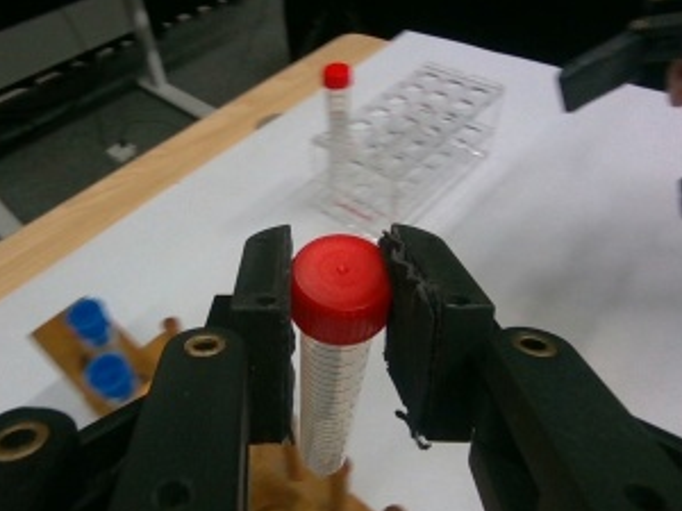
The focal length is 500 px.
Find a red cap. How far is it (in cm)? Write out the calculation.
Pixel: (342, 282)
Edge pixels: (341, 235), (341, 344)
Apparent size = 344 - 235 = 109 px
Real size ≈ 1.9 cm
Depth = focal length × real size / apparent size = 500 × 1.9 / 109 = 8.7 cm
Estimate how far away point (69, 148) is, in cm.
168.9
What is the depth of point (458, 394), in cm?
7.5
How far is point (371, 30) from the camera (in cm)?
151.6
